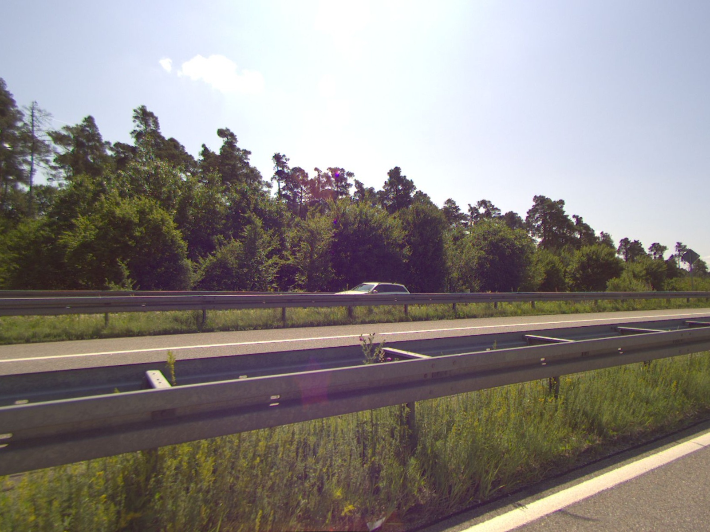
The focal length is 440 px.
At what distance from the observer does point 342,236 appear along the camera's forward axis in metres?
31.9

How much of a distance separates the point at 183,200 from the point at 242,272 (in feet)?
24.0

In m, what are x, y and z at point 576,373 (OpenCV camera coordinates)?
(2.45, 1.15, 4.97)

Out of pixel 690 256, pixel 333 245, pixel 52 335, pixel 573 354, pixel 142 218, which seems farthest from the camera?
pixel 333 245

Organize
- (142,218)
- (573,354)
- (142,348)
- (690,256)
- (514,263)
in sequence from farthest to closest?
(514,263)
(690,256)
(142,218)
(142,348)
(573,354)

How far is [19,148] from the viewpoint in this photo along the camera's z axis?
48562 millimetres

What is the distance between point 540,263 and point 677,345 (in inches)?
2090

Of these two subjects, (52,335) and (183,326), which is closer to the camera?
(52,335)

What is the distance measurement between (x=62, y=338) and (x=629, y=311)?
17.8 meters

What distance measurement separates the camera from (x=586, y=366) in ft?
14.6

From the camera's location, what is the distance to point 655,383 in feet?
17.3

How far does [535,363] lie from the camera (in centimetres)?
403

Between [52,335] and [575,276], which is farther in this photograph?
[575,276]

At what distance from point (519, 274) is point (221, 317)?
4132cm

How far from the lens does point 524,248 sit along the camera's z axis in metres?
43.1

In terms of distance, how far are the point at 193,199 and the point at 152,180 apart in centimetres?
295

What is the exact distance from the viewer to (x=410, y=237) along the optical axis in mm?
34704

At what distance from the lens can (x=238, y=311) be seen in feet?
41.5

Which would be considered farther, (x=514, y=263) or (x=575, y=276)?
(x=575, y=276)

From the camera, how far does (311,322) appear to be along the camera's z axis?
10545 mm

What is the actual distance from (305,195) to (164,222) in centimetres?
3836

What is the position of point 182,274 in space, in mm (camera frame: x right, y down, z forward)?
(-9432, 463, 23410)

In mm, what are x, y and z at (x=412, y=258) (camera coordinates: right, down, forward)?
(4571, -601, 35207)
